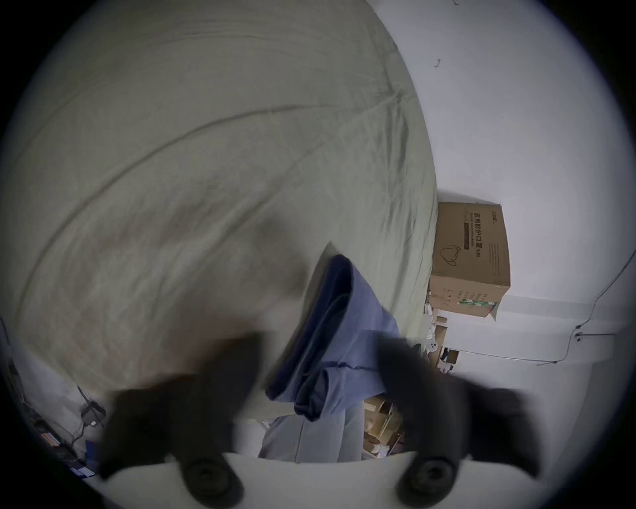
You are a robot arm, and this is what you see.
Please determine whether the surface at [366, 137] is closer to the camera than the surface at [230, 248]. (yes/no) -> no
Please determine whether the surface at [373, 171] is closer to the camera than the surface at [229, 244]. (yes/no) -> no
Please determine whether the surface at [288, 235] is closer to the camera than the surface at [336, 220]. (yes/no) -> yes
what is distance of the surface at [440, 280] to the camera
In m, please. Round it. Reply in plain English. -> The surface at [440, 280] sits 0.92 m from the camera.
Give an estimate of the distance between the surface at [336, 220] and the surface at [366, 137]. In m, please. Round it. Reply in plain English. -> distance from the surface at [336, 220] to the surface at [366, 137] is roughly 0.12 m
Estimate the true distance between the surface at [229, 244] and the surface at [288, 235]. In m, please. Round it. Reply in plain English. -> A string stretched from the surface at [229, 244] to the surface at [288, 235] would measure 0.04 m.
